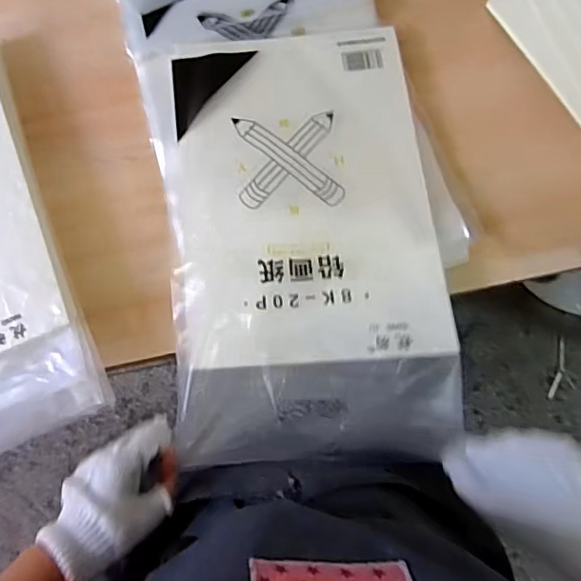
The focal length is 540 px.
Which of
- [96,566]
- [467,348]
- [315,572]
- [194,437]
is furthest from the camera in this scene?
[467,348]

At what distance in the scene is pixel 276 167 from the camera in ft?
1.828

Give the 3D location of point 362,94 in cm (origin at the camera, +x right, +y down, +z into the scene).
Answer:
(7.8, -22.1, 58.9)

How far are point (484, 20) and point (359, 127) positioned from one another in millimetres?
221

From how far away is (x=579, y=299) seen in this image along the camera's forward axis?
1.402m

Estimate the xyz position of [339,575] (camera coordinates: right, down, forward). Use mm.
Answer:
(21, 139, 309)

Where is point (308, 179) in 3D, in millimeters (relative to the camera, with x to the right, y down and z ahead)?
(15, -119, 560)

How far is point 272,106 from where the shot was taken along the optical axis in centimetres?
56.9

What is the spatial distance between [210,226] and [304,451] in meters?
0.228

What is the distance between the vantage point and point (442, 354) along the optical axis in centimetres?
54.5

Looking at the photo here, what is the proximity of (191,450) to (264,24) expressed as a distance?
0.469 metres

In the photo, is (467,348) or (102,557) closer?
(102,557)

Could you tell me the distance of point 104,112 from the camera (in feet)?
1.932

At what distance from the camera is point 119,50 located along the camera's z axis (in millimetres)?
594

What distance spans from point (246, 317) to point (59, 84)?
1.203ft

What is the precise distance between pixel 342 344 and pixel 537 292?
1019mm

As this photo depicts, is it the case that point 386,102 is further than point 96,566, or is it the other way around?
point 386,102

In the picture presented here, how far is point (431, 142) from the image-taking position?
60.1 cm

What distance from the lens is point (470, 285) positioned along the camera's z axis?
0.605 m

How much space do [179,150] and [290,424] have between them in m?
0.303

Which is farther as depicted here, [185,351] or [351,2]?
[351,2]

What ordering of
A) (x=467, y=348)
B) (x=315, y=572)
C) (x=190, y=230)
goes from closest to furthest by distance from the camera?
(x=315, y=572) → (x=190, y=230) → (x=467, y=348)

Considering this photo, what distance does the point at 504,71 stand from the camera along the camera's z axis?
62.8 centimetres
